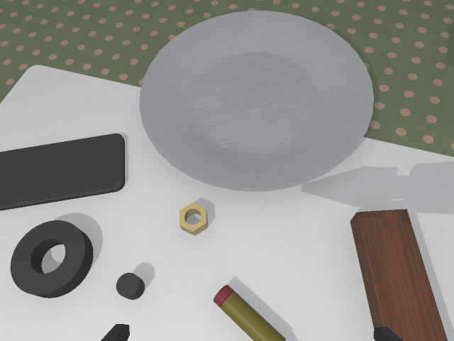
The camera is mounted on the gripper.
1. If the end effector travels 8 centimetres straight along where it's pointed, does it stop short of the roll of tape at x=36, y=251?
Yes.
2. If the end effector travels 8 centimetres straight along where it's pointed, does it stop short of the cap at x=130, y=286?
Yes.
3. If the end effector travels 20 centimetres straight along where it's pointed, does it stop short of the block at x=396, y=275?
No.
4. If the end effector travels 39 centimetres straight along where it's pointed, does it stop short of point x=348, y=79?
No.
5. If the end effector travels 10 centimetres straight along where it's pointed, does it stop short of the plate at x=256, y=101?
Yes.
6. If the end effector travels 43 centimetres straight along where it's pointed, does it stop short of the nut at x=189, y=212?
No.
